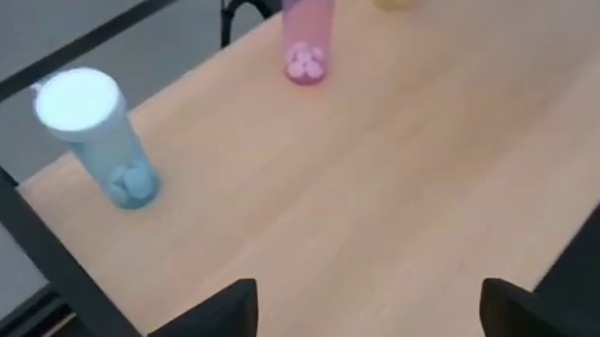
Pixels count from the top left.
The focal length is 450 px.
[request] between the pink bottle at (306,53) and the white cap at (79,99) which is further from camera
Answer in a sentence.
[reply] Looking at the pink bottle at (306,53) and the white cap at (79,99), the one further back is the pink bottle.
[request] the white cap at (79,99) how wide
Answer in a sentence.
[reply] The physical width of the white cap at (79,99) comes out to 2.7 centimeters.
